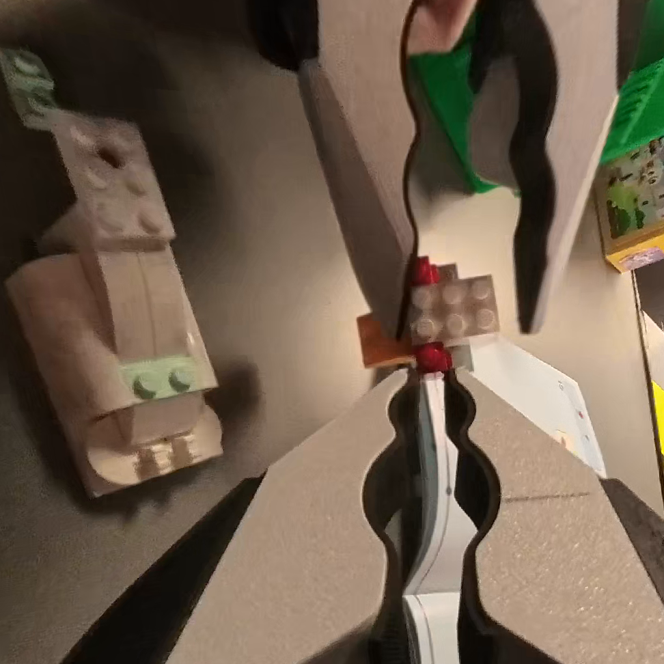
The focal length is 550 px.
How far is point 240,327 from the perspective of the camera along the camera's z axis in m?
0.169

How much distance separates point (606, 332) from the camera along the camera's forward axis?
1.301ft

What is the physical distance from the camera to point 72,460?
12.7 centimetres

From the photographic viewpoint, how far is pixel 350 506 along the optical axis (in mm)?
87

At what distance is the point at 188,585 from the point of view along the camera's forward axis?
0.077 meters

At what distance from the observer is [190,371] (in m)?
0.132
